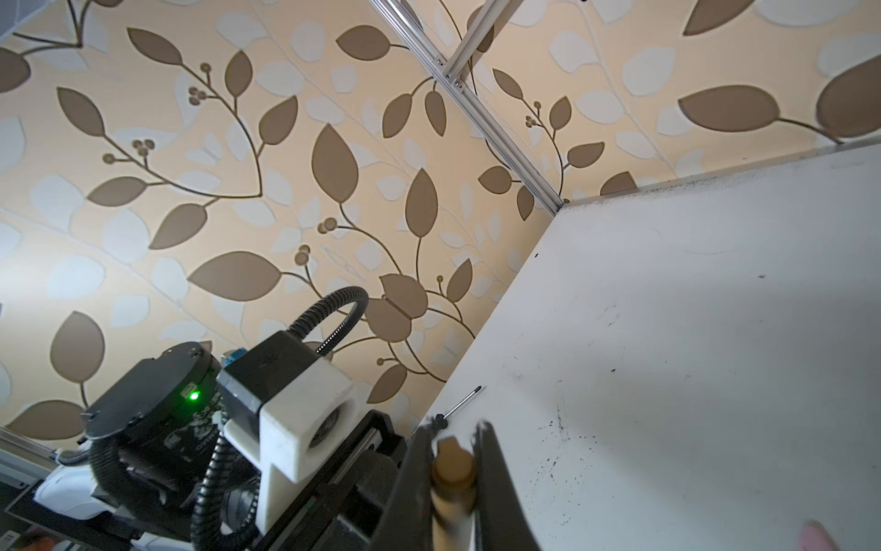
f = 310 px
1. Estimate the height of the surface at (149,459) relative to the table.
It's 36.5 centimeters up.
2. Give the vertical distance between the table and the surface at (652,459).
It's 0.0 centimeters up.
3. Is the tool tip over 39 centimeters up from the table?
no
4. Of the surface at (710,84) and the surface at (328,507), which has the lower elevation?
The surface at (710,84) is lower.
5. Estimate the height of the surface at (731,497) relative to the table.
It's 0.0 centimeters up.
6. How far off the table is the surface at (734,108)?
It's 7.7 centimeters up.
